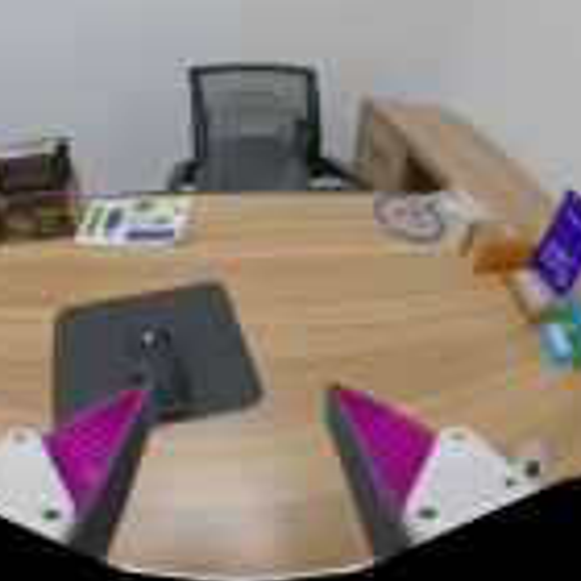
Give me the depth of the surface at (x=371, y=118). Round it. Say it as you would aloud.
One hundred twenty-nine centimetres.

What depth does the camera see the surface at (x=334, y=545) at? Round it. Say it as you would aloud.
Thirty centimetres.

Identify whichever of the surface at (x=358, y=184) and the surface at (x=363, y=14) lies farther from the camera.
The surface at (x=363, y=14).

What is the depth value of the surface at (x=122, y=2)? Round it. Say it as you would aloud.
One hundred eight centimetres.

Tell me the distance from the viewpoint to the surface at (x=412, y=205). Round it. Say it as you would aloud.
Seventy-five centimetres.

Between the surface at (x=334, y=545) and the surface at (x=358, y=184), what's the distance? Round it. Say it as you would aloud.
Ninety-eight centimetres.

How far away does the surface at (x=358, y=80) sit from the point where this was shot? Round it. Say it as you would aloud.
One hundred fifty-eight centimetres.

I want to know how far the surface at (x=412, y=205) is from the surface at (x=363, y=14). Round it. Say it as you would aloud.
One hundred twenty-five centimetres.

